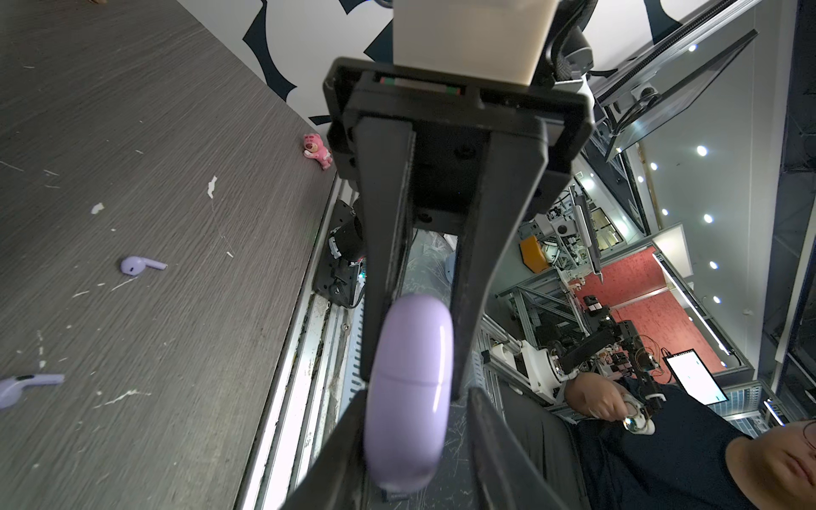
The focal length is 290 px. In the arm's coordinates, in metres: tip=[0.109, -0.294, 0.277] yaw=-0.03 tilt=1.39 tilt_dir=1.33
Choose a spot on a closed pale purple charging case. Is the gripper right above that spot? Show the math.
Closed pale purple charging case: at (408, 393)
Spot straight below the gripper: (415, 408)
Gap right in the image ≈ -0.027 m
Gap up in the image ≈ -0.009 m, ignoring height (the point only appears above the landing spot because of the viewpoint)
Image right, in the arm's axes = (cos(yaw), sin(yaw)) = (cos(-0.03), sin(-0.03)) = (1.000, -0.030)
Image up, in the arm's axes = (-sin(yaw), cos(yaw)) = (0.030, 1.000)
Move = gap right × image right + gap up × image up = -0.027 × (1.000, -0.030) + (-0.009) × (0.030, 1.000) = (-0.027, -0.008) m
Goal = tip + move = (0.109, -0.294) + (-0.027, -0.008) = (0.082, -0.302) m
Length of the move = √((-0.027)² + (-0.008)²) = 0.028 m
Lined up (within 0.02 m)? 0.028 ≥ 0.02, so no
